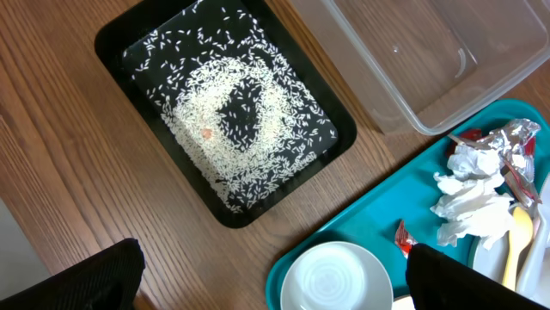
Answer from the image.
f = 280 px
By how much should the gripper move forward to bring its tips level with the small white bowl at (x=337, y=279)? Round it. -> 17 cm
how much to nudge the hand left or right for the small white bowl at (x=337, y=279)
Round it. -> 8 cm to the right
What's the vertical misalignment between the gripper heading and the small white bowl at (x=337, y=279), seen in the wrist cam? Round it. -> 21 cm down
